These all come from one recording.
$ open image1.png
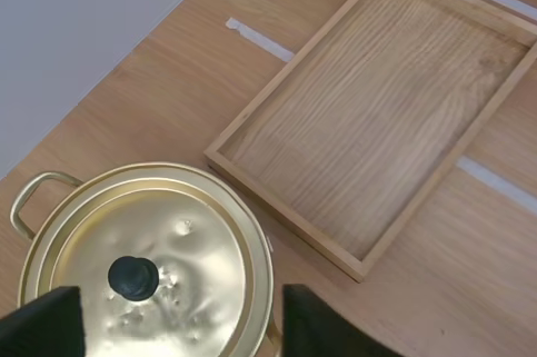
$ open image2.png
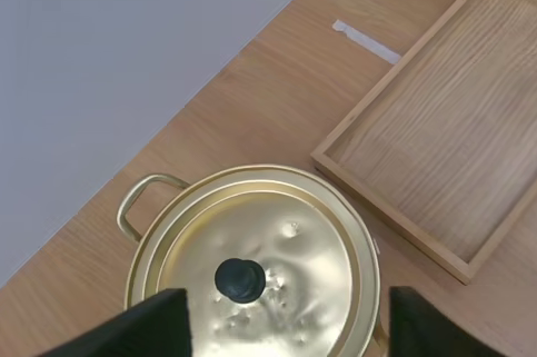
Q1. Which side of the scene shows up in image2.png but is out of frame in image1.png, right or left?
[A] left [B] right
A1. [A]

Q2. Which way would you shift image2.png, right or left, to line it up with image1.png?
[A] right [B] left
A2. [B]

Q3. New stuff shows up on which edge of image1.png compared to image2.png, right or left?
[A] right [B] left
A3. [A]

